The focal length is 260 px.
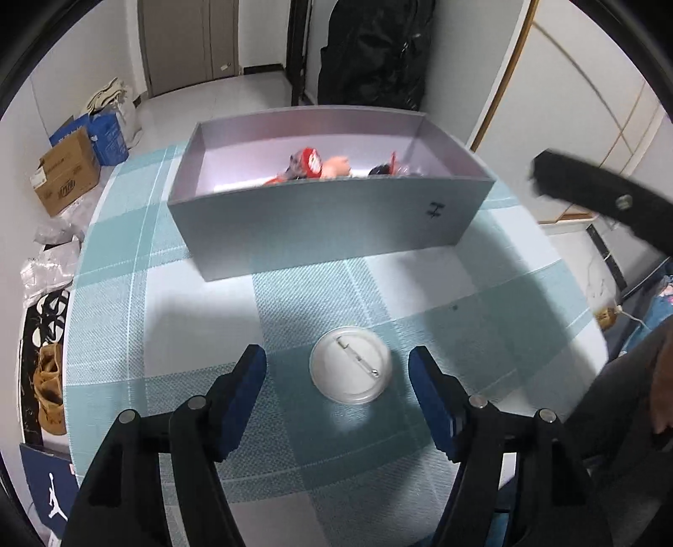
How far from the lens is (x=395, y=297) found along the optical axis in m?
0.152

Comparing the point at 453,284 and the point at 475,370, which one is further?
the point at 453,284

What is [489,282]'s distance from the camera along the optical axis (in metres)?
0.167

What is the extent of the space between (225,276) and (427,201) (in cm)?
12.2

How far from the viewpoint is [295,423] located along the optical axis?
4.34 inches

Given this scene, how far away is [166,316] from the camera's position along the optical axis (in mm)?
128

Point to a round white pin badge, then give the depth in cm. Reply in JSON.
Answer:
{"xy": [352, 365], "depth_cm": 12.8}

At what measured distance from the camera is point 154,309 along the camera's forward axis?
129 mm

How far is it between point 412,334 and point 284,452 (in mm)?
93

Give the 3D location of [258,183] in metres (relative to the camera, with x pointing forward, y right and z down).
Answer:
(0.191, -0.062, -0.084)

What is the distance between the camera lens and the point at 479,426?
6.1cm

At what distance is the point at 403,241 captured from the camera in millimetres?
161

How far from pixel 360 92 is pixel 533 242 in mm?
401

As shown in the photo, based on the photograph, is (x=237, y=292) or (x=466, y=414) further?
(x=237, y=292)

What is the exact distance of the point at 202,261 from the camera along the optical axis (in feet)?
0.406

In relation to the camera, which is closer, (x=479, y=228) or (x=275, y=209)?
(x=275, y=209)

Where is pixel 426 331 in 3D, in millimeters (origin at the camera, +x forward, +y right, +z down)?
(142, 52, 26)

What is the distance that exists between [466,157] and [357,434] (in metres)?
0.184
